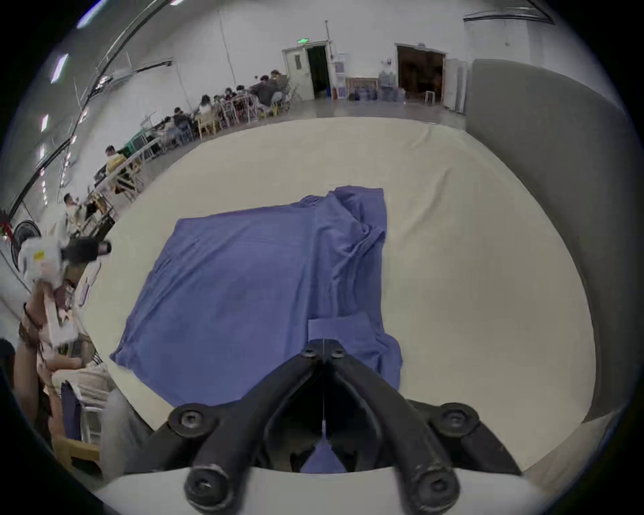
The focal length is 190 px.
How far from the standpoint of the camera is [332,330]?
18.3 cm

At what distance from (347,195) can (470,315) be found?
1.093ft

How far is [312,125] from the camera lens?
2.867ft

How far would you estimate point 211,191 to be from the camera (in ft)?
1.792

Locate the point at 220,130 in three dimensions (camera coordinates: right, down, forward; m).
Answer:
(-2.825, -3.535, 4.031)

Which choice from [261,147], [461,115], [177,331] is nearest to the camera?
[177,331]

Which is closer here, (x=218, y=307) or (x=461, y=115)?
(x=218, y=307)

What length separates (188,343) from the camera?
246mm

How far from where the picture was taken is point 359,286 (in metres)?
0.276

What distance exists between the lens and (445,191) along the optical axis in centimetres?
39.8

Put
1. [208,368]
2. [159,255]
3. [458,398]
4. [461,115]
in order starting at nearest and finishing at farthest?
[458,398] < [208,368] < [159,255] < [461,115]

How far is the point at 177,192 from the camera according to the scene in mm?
624

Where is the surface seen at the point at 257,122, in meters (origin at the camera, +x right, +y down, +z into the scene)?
(-1.510, -3.170, 3.600)

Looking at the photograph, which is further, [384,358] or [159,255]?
[159,255]

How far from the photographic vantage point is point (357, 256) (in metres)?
0.300

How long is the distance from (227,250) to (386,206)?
1.126 feet

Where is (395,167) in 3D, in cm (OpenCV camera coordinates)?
(21.1, -25.9, 48.4)

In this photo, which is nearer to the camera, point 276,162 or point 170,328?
point 170,328

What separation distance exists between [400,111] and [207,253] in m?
4.862

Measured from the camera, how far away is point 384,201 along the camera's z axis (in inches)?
15.37

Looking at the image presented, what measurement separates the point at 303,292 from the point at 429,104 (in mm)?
7266

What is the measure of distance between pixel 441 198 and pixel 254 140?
0.925 m

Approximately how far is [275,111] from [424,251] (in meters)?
5.000
